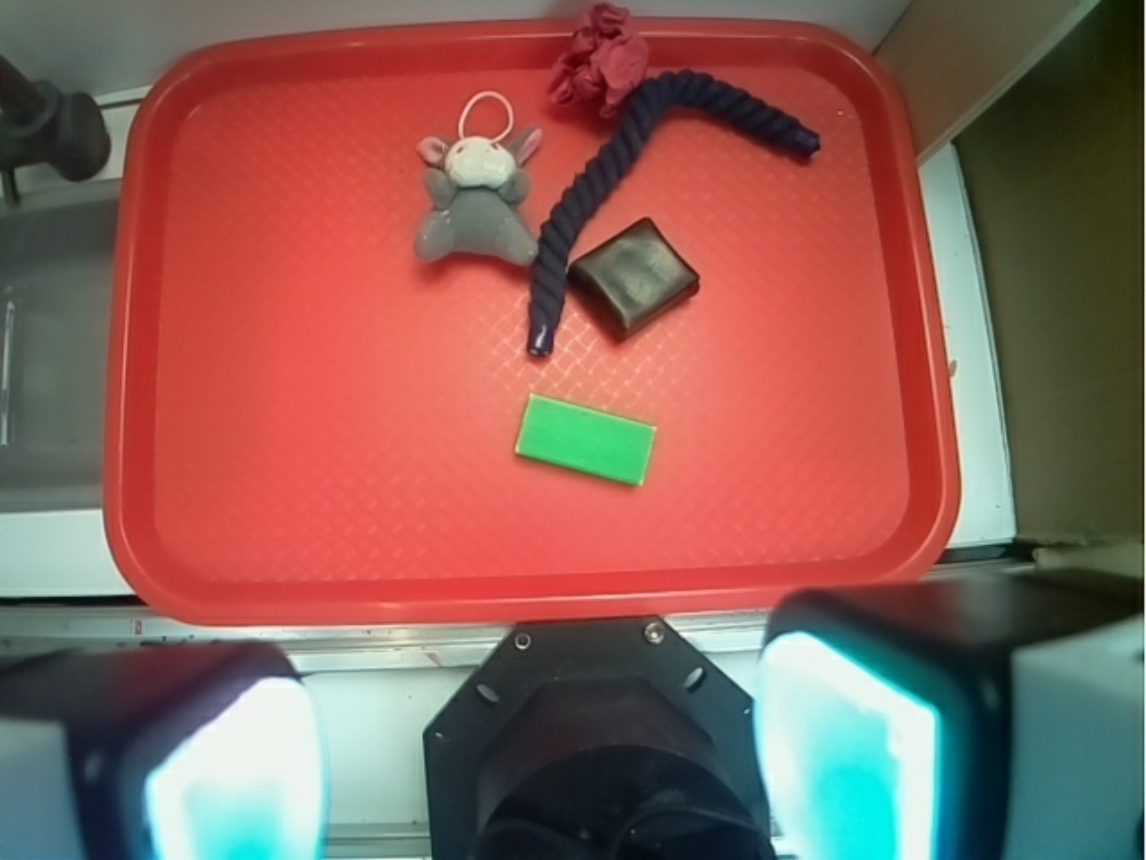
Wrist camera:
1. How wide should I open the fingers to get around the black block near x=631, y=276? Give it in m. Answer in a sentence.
The width of the black block near x=631, y=276 is 0.042 metres.
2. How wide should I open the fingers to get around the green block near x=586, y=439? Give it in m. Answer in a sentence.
The width of the green block near x=586, y=439 is 0.031 metres.
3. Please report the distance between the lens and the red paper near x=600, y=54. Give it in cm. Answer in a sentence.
The range from the camera to the red paper near x=600, y=54 is 27.1 centimetres.
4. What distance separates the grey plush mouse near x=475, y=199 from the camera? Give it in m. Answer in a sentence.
Along the camera's viewing axis, the grey plush mouse near x=475, y=199 is 0.268 metres out.
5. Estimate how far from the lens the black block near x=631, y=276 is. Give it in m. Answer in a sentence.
Looking through the camera, the black block near x=631, y=276 is about 0.274 metres away.
